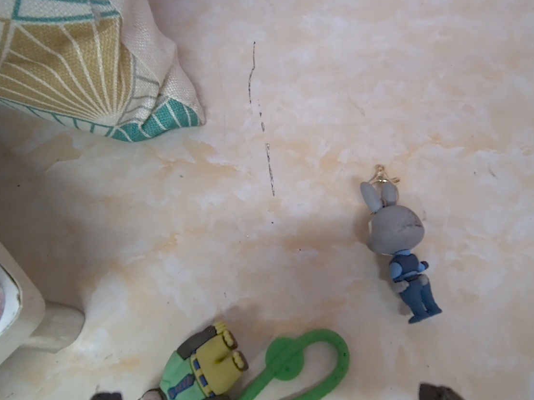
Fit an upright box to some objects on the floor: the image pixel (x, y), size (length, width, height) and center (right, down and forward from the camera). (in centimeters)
grey rabbit figurine: [395, 229], [8.0, 3.1, 2.9], [7.8, 3.0, 19.7] cm

